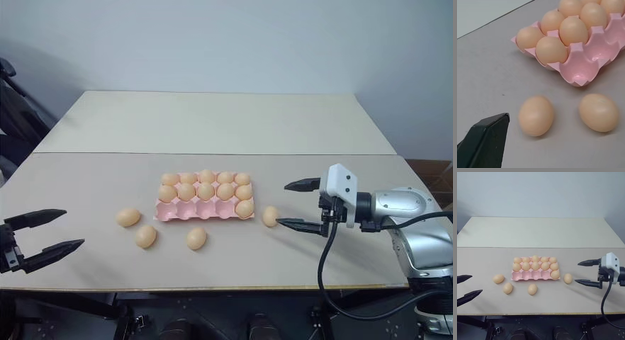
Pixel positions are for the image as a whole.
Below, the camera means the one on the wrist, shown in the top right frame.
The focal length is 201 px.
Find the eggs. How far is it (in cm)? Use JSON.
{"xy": [536, 115], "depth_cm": 20.5}
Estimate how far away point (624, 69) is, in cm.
27.8
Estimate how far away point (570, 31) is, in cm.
26.9
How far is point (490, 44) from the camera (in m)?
0.329
